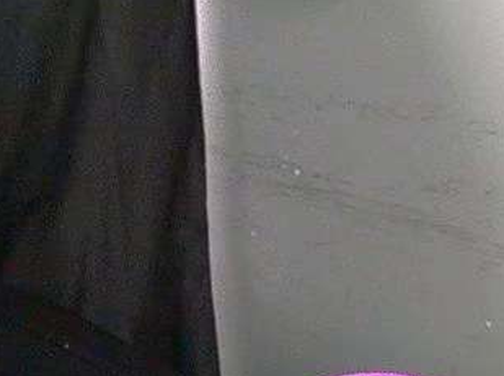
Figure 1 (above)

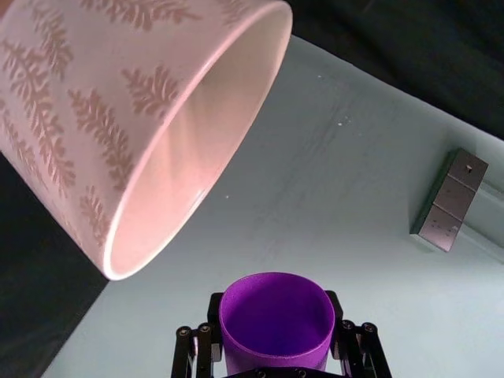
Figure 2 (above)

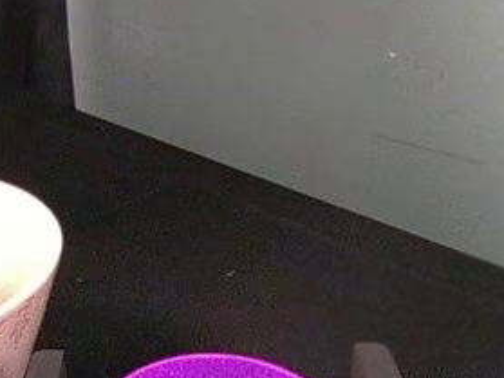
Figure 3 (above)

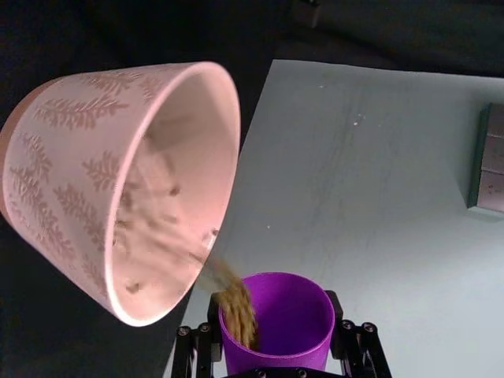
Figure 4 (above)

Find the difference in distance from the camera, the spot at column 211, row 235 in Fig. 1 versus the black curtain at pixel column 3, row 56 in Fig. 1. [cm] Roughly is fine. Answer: Approx. 19 cm
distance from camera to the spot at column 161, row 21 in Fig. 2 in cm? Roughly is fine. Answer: Approx. 9 cm
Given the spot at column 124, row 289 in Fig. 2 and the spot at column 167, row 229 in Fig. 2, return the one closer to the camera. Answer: The spot at column 167, row 229 in Fig. 2
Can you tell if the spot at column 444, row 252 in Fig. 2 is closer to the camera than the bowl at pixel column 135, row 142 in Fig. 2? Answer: No
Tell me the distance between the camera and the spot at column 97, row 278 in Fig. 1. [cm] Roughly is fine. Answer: Approx. 102 cm
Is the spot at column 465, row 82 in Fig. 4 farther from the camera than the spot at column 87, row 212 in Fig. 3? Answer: Yes
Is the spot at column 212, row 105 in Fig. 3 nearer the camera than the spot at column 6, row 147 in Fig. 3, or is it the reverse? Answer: The spot at column 6, row 147 in Fig. 3
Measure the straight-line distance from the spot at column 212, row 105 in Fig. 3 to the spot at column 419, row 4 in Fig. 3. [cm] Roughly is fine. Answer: Approx. 30 cm
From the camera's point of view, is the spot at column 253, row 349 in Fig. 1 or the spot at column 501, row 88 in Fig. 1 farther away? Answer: The spot at column 253, row 349 in Fig. 1
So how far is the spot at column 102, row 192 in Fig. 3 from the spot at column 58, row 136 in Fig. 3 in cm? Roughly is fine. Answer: Approx. 11 cm
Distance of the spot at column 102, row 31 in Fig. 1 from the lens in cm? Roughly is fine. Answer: Approx. 96 cm
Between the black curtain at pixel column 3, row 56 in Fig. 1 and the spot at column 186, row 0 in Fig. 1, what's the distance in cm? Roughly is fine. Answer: Approx. 26 cm
